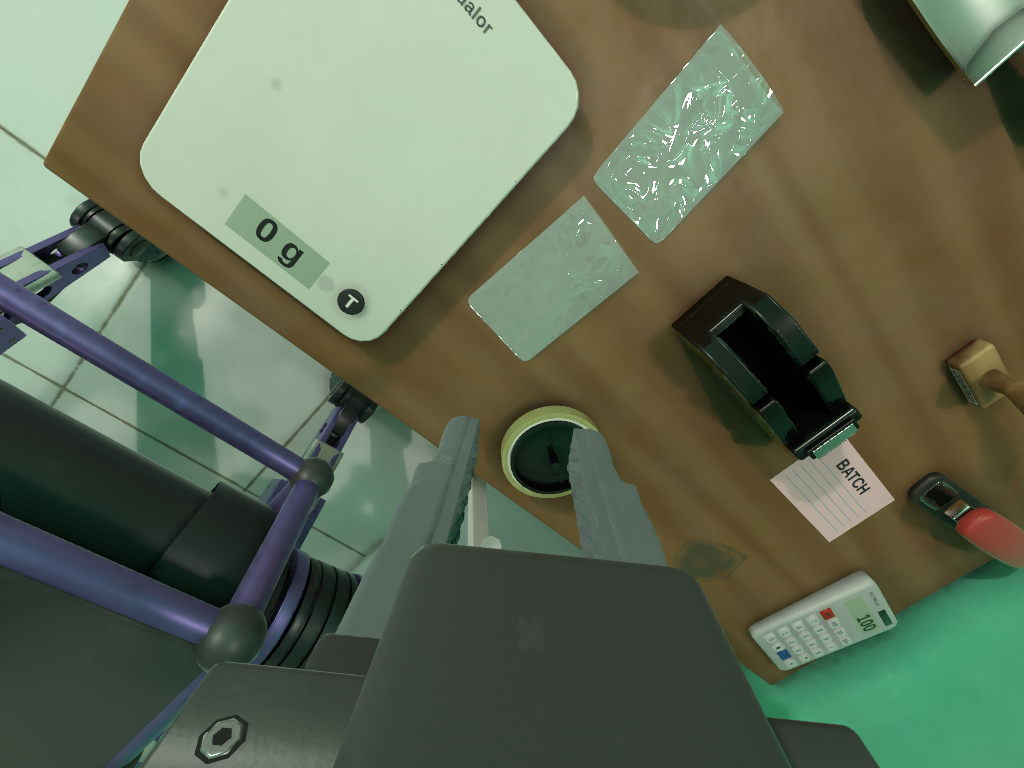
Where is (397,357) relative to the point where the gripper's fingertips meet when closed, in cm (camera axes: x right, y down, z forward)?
(-9.3, -4.3, 17.8)

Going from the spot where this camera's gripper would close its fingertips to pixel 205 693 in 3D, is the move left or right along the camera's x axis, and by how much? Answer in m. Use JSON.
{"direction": "left", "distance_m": 0.040}

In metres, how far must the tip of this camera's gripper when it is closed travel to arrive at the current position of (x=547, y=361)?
0.196

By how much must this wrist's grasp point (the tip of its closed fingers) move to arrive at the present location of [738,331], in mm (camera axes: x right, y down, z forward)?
(171, -63, 179)

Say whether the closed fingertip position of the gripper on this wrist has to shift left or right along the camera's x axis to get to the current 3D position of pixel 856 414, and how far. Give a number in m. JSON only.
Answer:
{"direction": "right", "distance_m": 0.252}

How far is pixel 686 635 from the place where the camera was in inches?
1.55

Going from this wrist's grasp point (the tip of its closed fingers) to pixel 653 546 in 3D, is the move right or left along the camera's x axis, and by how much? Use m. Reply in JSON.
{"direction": "right", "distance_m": 0.028}

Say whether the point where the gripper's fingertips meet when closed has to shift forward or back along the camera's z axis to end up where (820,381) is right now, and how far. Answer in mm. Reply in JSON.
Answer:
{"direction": "forward", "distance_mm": 141}

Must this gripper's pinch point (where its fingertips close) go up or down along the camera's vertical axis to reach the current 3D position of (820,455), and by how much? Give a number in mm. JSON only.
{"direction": "down", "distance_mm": 32}

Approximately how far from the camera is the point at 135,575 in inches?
9.05

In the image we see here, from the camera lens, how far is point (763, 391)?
30.9cm

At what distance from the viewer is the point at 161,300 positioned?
639mm

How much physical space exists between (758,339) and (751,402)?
0.215ft

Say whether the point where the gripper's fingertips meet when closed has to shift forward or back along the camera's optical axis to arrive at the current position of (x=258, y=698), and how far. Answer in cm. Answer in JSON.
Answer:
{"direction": "back", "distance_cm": 11.5}

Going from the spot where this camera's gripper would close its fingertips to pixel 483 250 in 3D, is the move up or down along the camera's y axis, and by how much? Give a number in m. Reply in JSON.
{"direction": "up", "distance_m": 0.116}

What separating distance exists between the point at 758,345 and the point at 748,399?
0.217 ft

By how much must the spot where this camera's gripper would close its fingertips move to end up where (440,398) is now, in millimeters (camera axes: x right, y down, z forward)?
(-63, -10, 197)

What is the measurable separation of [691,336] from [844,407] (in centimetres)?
13.3

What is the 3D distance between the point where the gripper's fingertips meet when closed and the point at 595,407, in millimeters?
223

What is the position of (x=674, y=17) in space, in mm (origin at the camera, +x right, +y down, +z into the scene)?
(96, -218, 265)
